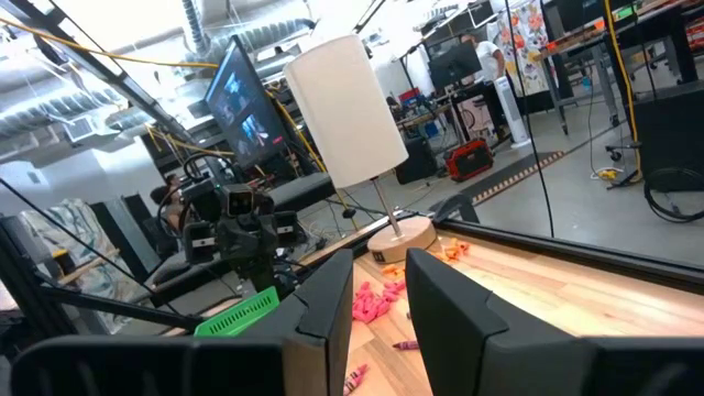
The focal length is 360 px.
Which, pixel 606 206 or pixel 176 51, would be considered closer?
pixel 606 206

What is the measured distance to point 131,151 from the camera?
4456 millimetres

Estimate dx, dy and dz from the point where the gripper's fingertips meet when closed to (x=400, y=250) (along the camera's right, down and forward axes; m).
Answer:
(0.084, 0.075, 0.559)

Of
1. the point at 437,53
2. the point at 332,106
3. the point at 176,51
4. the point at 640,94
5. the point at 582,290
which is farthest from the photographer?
the point at 437,53

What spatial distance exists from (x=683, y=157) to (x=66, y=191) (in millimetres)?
5526

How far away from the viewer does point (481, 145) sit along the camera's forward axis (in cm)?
403.4

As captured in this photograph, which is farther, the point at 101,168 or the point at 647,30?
the point at 101,168

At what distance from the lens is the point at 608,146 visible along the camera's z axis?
2.830m

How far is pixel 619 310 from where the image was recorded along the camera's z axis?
344mm

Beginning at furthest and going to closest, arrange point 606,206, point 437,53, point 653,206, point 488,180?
point 437,53, point 488,180, point 606,206, point 653,206

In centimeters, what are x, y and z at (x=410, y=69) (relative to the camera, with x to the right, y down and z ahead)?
(85.1, -184.1, 503.0)

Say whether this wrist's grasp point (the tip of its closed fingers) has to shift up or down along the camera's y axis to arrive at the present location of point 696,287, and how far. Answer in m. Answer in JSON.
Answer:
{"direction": "down", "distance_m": 0.062}

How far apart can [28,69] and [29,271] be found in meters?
4.355

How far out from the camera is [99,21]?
136.71 inches

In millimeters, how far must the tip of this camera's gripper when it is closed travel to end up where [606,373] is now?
75

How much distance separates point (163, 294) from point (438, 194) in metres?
3.178

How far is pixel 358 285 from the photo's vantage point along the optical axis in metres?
0.648

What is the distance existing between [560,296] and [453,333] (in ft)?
1.313

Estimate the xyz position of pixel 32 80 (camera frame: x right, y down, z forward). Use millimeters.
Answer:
(-3306, -1240, 3673)

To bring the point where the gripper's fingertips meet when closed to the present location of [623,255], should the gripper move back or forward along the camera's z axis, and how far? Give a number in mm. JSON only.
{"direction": "forward", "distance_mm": 281}

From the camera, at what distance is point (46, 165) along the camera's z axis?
4.060m

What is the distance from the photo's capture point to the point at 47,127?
4003 millimetres

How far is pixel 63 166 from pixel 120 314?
456.1cm

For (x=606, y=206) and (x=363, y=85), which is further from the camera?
(x=606, y=206)

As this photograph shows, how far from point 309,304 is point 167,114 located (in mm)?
4737

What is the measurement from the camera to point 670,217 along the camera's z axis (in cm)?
181.9

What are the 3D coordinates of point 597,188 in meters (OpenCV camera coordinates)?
(1.737, -0.081, 2.484)
